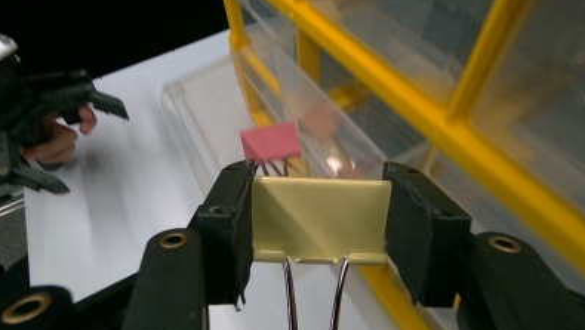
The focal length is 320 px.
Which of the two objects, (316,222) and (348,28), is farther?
(348,28)

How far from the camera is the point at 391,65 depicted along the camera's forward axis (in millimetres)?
153

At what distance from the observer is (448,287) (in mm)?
73

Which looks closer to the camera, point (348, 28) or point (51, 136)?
point (348, 28)

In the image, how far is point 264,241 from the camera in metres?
0.10

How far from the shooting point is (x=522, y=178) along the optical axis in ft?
0.38

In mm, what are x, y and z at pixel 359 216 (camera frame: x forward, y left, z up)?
(94, -19, -15)

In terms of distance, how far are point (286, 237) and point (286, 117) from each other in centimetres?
16.8

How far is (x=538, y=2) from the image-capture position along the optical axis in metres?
0.09

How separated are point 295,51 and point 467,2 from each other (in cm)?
13.2

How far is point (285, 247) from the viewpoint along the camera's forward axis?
3.77 inches

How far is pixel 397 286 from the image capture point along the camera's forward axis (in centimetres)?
27.4

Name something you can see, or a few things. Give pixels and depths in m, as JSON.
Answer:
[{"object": "small pink binder clip", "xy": [270, 141], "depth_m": 0.241}, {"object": "pale yellow metal binder clip", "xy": [317, 219], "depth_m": 0.094}]

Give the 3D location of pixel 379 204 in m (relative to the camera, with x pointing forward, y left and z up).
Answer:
(0.093, -0.025, -0.011)

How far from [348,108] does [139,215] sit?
0.26m

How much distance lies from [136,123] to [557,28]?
1.551 feet

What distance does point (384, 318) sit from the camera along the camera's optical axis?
28.6 cm

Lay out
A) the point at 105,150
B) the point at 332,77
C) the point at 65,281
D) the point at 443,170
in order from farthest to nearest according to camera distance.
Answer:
the point at 105,150
the point at 65,281
the point at 332,77
the point at 443,170
